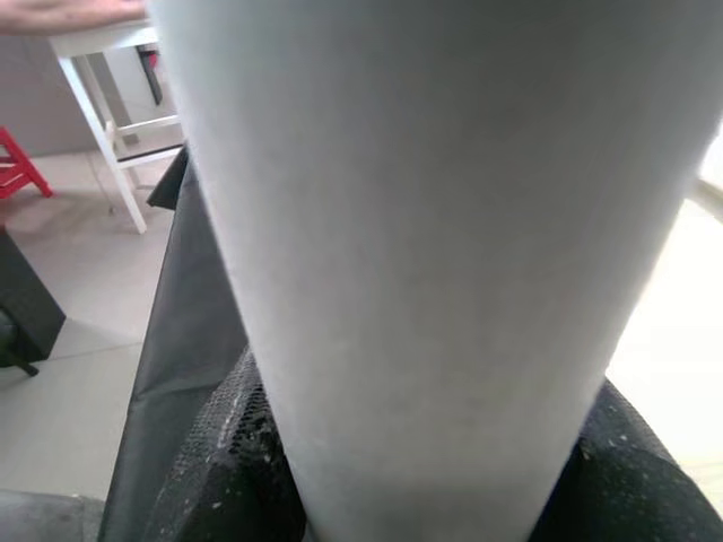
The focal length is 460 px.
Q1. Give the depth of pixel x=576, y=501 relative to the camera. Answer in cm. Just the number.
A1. 5.9

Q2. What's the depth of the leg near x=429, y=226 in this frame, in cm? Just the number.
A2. 4.7

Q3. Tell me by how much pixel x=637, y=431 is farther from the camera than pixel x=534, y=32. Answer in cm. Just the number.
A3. 2.2

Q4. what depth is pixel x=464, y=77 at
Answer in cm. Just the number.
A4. 4.2

